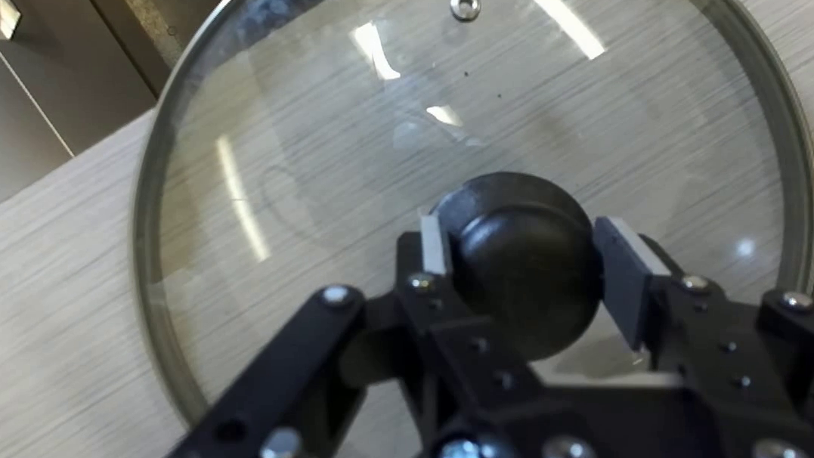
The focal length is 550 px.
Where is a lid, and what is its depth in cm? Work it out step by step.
Location: (432, 52)
Endpoints: (136, 198), (778, 62)
Size in pixels = sqrt((778 - 136)^2 + (198 - 62)^2) = 656 px
Real size ≈ 23.4 cm
Depth = focal length * real size / size in pixels = 550 * 23.4 / 656 = 19.6 cm
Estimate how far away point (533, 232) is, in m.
0.153
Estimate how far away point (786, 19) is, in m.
0.212
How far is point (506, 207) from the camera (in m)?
0.157
